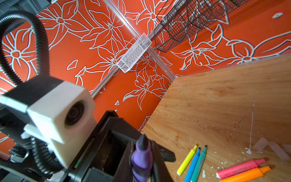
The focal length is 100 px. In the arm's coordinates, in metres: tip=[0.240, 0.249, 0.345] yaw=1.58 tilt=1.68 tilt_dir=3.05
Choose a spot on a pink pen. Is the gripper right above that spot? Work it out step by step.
Pink pen: at (240, 167)
Where the gripper would land: (140, 146)
Error right in the image ~ 0.050 m
Error up in the image ~ 0.115 m, after correcting for the viewing angle (in raw pixels, the point is below the landing spot)
Image right, in the arm's axes = (cos(yaw), sin(yaw)) = (cos(1.58), sin(1.58)) = (-0.009, 1.000)
Image up, in the arm's axes = (-sin(yaw), cos(yaw)) = (-1.000, -0.009)
Move = error right * image right + error up * image up = 0.050 * (-0.009, 1.000) + 0.115 * (-1.000, -0.009) = (-0.115, 0.049) m
Goal = tip + move = (0.240, 0.249) + (-0.115, 0.049) = (0.125, 0.298) m
Distance to move = sqrt((-0.115)**2 + 0.049**2) = 0.125 m
Lined up (within 0.02 m)? 0.125 >= 0.02, so no
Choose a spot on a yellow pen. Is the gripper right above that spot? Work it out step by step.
Yellow pen: at (187, 161)
Where the gripper would land: (140, 146)
Error right in the image ~ -0.075 m, after correcting for the viewing angle (in raw pixels, the point is right of the landing spot)
Error up in the image ~ 0.200 m, after correcting for the viewing angle (in raw pixels, the point is below the landing spot)
Image right, in the arm's axes = (cos(yaw), sin(yaw)) = (cos(1.58), sin(1.58)) = (-0.009, 1.000)
Image up, in the arm's axes = (-sin(yaw), cos(yaw)) = (-1.000, -0.009)
Move = error right * image right + error up * image up = -0.075 * (-0.009, 1.000) + 0.200 * (-1.000, -0.009) = (-0.199, -0.077) m
Goal = tip + move = (0.240, 0.249) + (-0.199, -0.077) = (0.041, 0.172) m
Distance to move = sqrt((-0.199)**2 + (-0.077)**2) = 0.213 m
Lined up (within 0.02 m)? 0.213 >= 0.02, so no
